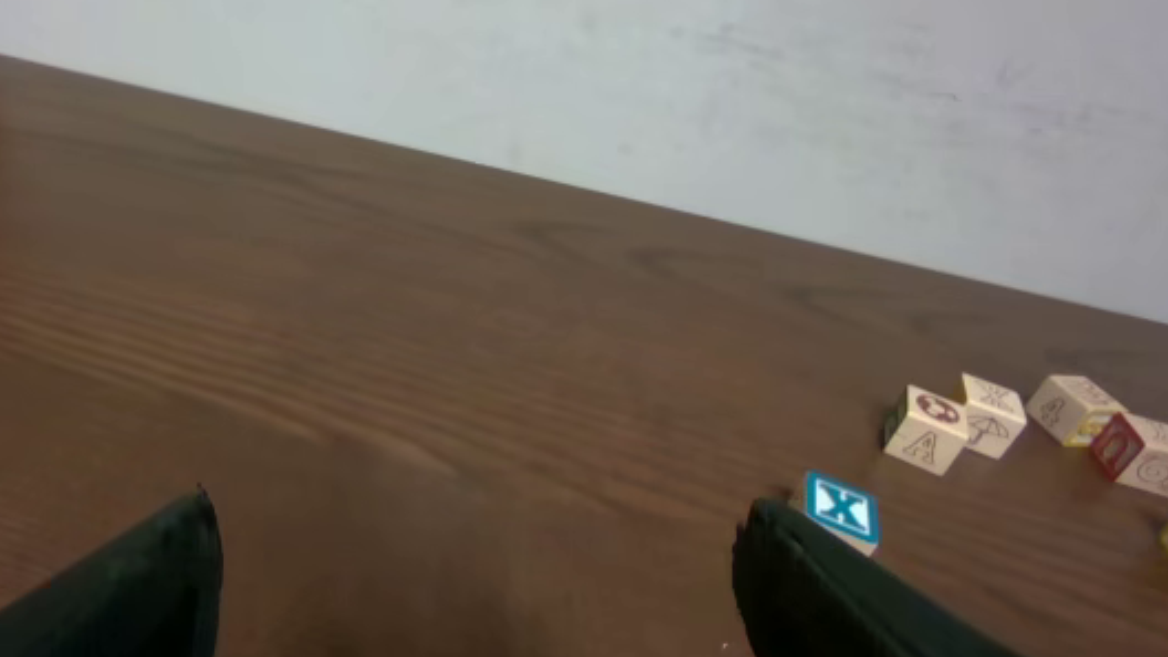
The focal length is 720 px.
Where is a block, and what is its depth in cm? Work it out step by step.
Pixel: (925, 425)
Edges: (913, 462), (941, 397)
Span in pixels = √((941 − 913)² + (462 − 397)²) = 71 px
Actual span ≈ 3.8 cm
Depth = focal length × actual span / span in pixels = 720 × 3.8 / 71 = 38.5 cm
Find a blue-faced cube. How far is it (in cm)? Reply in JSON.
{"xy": [841, 507], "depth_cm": 30.1}
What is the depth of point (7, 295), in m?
0.374
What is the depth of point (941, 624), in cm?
6.2
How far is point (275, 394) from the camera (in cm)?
34.5
